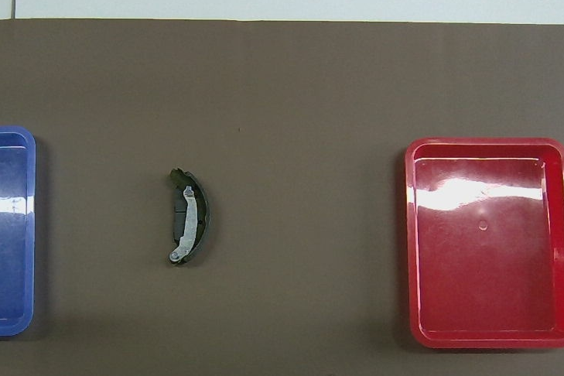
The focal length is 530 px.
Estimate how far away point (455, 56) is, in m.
0.891
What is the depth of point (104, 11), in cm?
90.7
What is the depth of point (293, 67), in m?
0.889
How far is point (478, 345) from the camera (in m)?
0.811
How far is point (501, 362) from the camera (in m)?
0.839
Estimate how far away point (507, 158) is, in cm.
87.0
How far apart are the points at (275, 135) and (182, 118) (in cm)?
15.8
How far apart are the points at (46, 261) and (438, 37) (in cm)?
75.0
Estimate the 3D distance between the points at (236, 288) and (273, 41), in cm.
42.0
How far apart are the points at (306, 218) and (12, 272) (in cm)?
48.0
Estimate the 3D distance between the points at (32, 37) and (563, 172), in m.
0.896
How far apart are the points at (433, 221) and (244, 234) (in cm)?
30.7
